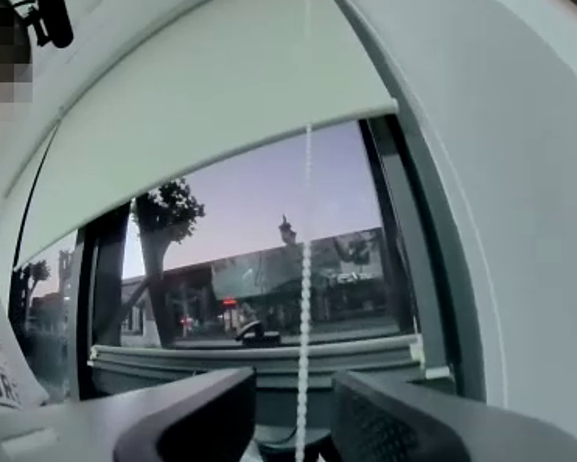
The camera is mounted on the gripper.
the depth at the spot at (451,212)? Use centimetres. No need to be exact.
29 centimetres
Of the spot at (73,304) and the spot at (274,296), which lies nearer to the camera?
The spot at (274,296)
Between the spot at (436,226) and the spot at (90,360), how much farther out is the latter? Use centimetres. No need to be exact.
19 centimetres
Need the farther of the spot at (398,346) and the spot at (179,350) from the camera.
The spot at (179,350)
